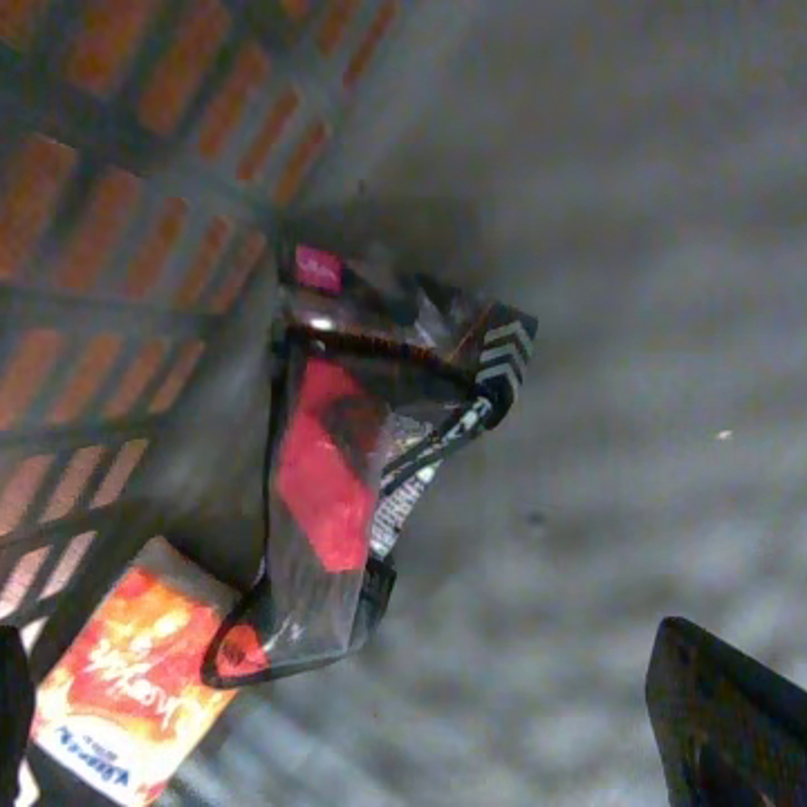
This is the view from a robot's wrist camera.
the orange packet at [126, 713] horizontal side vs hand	left
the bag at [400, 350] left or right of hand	right
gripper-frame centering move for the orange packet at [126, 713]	left 0.07 m / down 0.12 m
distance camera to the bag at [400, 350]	0.21 m
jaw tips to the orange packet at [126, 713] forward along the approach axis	0.09 m
